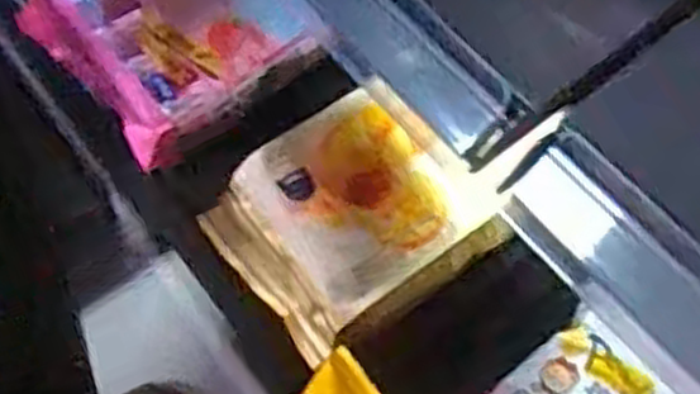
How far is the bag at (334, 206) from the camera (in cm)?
66.0
